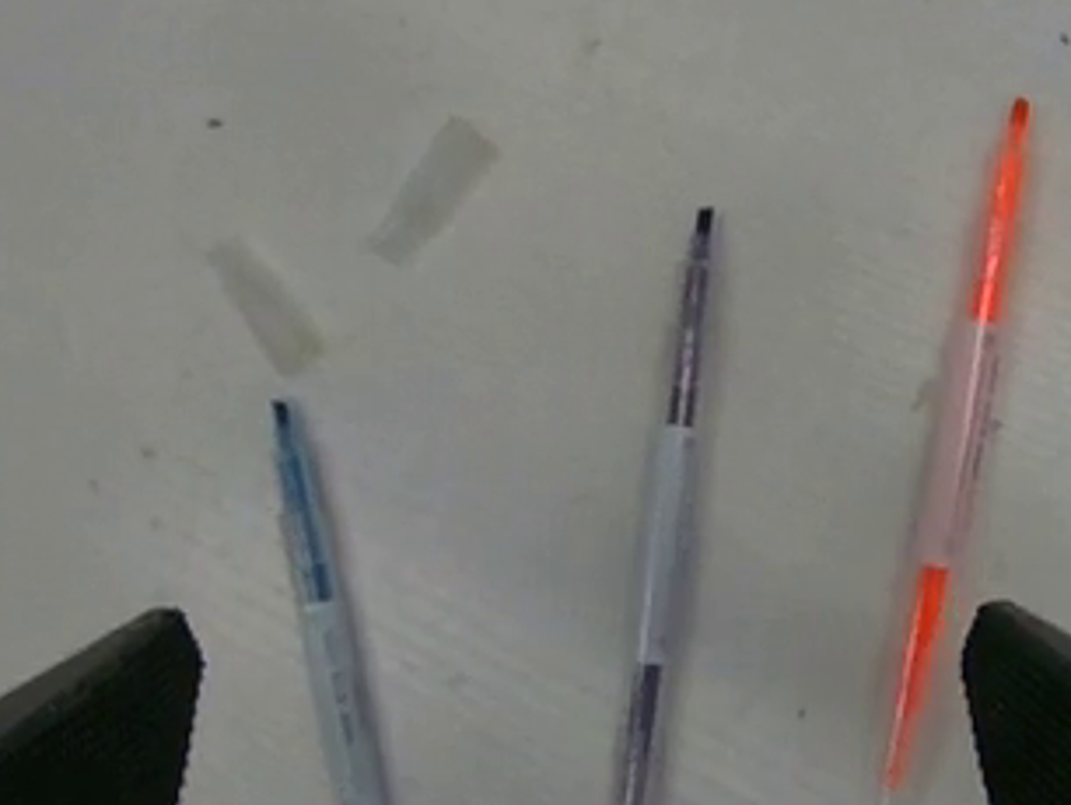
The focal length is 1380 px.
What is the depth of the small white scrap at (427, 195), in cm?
29.6
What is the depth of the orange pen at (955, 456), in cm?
27.3
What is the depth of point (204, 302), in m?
0.308
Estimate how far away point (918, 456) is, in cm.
27.4
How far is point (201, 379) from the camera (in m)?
0.308
